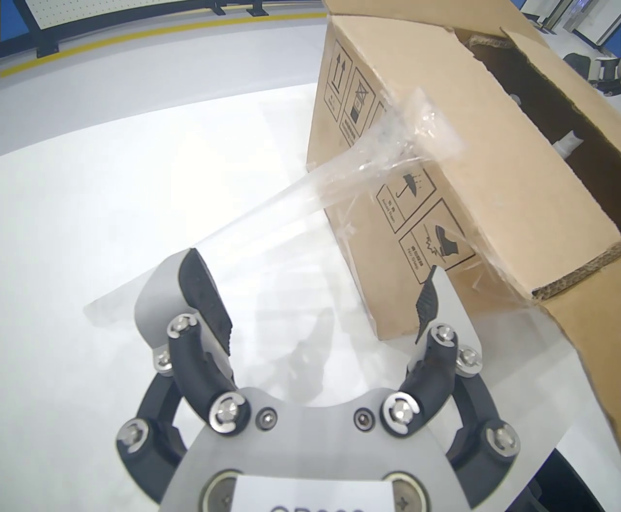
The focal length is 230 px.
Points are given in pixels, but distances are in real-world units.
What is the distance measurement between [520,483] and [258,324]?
1.016 feet

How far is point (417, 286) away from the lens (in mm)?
153

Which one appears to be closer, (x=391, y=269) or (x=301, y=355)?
(x=391, y=269)

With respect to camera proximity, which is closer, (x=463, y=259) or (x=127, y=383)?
(x=463, y=259)

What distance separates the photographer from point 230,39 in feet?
4.972

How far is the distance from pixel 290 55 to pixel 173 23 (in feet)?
2.845

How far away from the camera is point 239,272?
24.1 cm

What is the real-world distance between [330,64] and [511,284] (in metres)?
0.207

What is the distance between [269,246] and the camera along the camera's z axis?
10.18 inches

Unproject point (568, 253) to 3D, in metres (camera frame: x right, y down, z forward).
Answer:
(0.126, -0.001, 0.106)

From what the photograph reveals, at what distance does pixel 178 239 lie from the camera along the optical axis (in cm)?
24.5

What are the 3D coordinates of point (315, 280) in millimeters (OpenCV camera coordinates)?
(-1, 27, 250)

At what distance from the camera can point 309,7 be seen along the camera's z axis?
1.878m

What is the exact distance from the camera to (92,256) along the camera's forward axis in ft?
0.731

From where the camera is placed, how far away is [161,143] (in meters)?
0.292

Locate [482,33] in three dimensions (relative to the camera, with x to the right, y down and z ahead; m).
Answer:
(0.167, -0.225, 0.208)

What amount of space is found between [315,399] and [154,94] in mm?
1674

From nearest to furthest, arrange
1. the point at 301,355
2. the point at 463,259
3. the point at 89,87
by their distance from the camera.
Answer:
1. the point at 463,259
2. the point at 301,355
3. the point at 89,87

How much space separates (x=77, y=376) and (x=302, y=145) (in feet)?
1.151

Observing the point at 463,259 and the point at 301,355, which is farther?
the point at 301,355

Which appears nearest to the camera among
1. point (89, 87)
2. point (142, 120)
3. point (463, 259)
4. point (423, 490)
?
point (423, 490)

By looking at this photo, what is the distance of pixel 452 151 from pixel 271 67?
183.1cm

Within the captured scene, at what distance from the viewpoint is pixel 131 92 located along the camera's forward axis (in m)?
1.175
